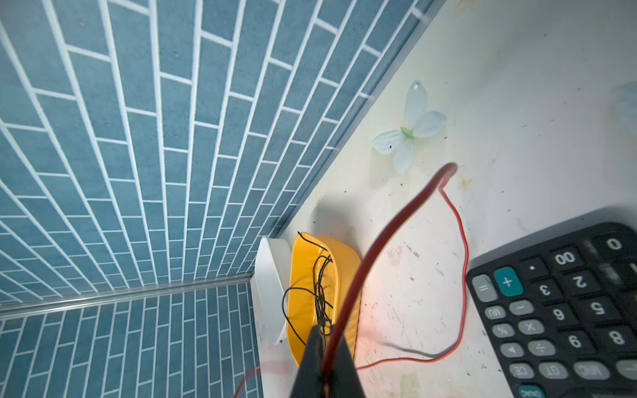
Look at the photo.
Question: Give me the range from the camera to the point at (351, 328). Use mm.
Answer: 371 mm

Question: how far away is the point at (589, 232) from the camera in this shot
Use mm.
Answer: 165 mm

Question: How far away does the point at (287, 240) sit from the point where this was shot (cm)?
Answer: 65.5 cm

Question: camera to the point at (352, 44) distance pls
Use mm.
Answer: 321 mm

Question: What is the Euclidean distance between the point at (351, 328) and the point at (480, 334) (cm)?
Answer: 19.2 cm

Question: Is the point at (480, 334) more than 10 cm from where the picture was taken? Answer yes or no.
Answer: yes

